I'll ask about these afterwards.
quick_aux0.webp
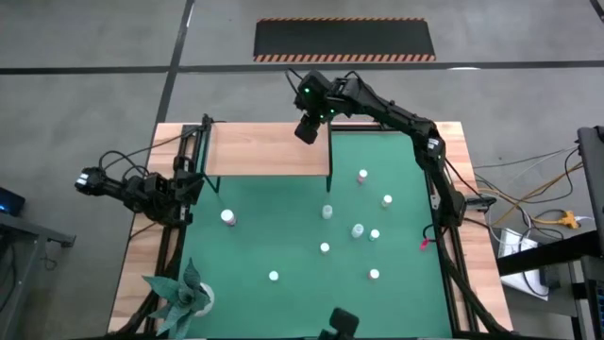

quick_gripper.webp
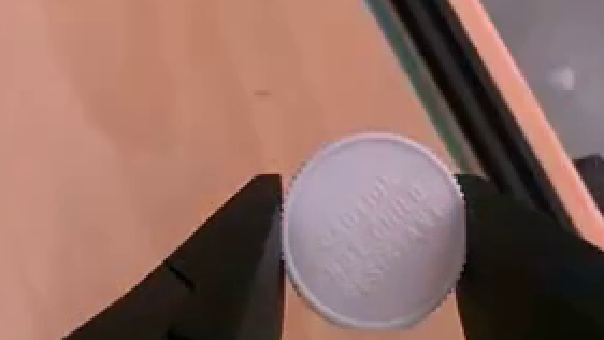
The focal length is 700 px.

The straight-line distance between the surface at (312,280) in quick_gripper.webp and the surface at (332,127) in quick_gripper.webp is 9.8 cm.
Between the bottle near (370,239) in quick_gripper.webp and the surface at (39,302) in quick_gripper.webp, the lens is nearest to the bottle near (370,239) in quick_gripper.webp.
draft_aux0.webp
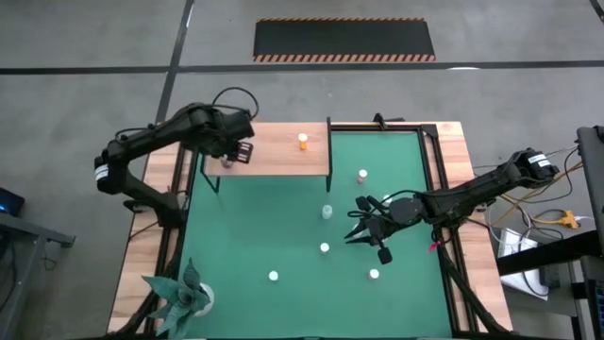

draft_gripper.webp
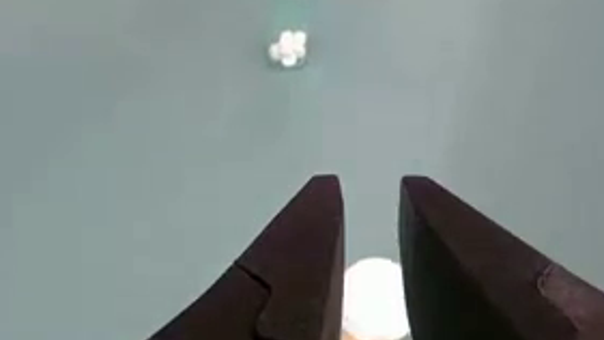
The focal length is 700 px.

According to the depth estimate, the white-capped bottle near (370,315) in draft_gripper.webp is 22.2 cm from the camera.
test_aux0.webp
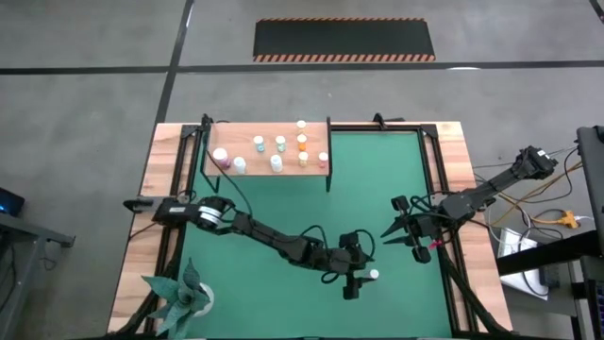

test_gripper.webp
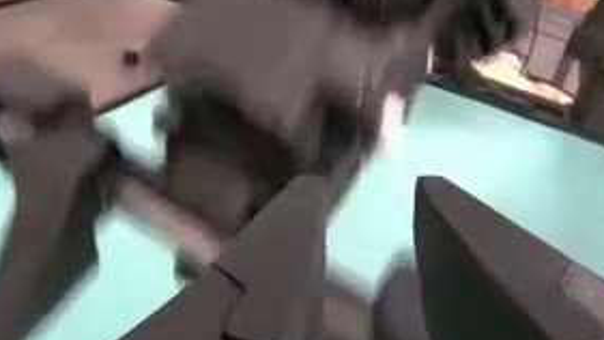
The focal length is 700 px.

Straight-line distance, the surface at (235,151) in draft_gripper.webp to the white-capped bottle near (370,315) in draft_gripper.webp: 13.9 cm.
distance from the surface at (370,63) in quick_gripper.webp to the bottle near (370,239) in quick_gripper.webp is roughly 10.5 cm
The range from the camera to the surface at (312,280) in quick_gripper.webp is 9.6 cm.
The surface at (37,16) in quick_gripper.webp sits 18.7 cm from the camera.
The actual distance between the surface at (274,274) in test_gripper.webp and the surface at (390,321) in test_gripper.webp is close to 12.1 cm.
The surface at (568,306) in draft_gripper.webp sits 6.8 cm from the camera.
